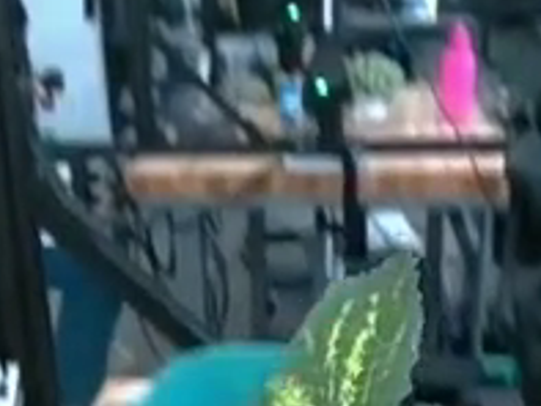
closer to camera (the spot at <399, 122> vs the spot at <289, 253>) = the spot at <399, 122>
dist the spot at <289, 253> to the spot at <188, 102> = 1.02 meters
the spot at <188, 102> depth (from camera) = 1.97 meters
